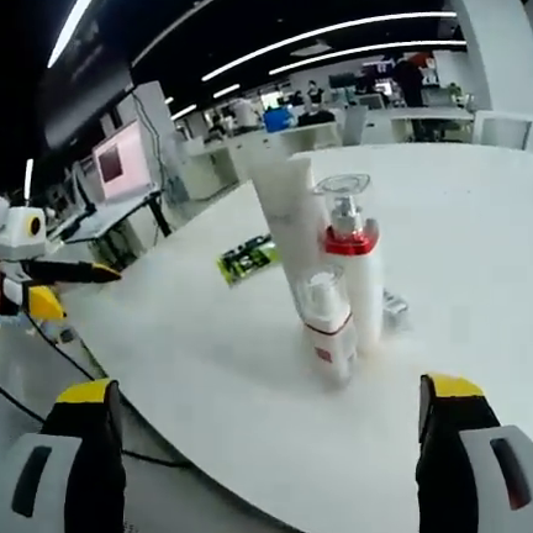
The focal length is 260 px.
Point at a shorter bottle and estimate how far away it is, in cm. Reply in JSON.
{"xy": [326, 311], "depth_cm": 17.1}
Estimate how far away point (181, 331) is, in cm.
35.8
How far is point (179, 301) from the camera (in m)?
0.43
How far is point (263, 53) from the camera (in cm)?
401.3
